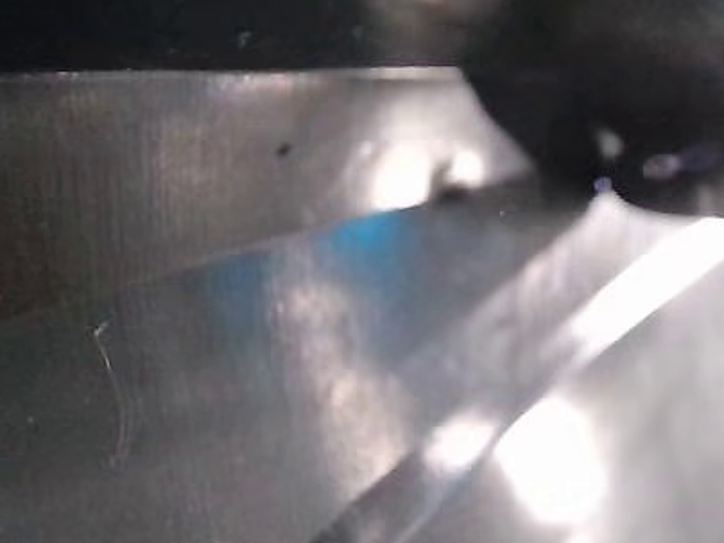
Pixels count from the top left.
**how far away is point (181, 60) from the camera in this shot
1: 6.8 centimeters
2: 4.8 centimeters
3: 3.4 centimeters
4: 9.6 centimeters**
1

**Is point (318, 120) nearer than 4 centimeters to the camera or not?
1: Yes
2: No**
2

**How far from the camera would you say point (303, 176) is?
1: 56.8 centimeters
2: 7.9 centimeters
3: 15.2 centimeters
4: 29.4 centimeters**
2

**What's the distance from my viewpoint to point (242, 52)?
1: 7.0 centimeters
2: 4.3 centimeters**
1

